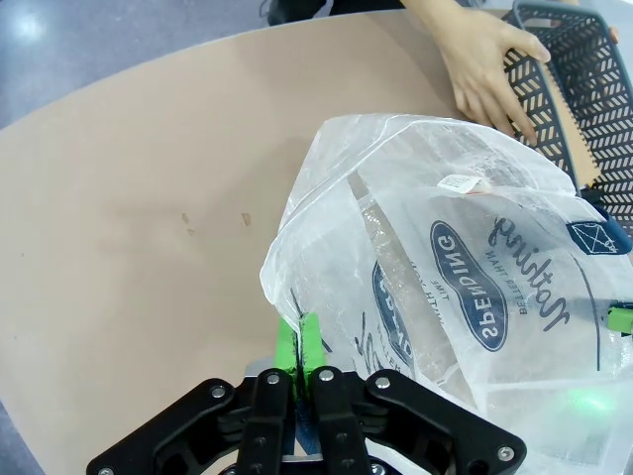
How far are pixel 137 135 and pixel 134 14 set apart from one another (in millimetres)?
1244

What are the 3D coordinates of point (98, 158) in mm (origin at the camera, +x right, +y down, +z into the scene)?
(-217, -80, 307)

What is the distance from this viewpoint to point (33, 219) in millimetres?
291

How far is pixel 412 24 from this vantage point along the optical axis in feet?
1.227

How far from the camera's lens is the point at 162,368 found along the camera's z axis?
32.1 centimetres

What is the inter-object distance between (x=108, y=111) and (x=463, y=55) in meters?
0.361

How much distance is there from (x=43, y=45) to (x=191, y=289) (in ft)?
4.966

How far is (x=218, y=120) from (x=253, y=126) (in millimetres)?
35

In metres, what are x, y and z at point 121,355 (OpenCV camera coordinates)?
(-0.197, 0.118, 0.312)

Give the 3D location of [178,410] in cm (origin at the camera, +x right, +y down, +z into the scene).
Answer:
(-3.9, 4.8, 8.8)

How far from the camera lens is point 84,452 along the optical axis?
297 mm

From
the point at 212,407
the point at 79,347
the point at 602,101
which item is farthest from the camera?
the point at 602,101

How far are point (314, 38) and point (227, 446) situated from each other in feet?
1.248

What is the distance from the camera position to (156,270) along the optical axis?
1.053 feet

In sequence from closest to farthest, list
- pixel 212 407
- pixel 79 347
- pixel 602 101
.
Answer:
pixel 212 407 → pixel 79 347 → pixel 602 101

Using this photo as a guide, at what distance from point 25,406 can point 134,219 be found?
0.269 m

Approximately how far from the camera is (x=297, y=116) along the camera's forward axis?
348 millimetres

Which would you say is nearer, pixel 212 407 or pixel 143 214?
pixel 212 407

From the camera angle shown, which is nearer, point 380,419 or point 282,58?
point 380,419

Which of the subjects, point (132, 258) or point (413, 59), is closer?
point (132, 258)

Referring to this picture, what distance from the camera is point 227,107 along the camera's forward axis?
1.095ft

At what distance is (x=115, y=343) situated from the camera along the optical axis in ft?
1.020

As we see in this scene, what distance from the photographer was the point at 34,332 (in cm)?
29.0
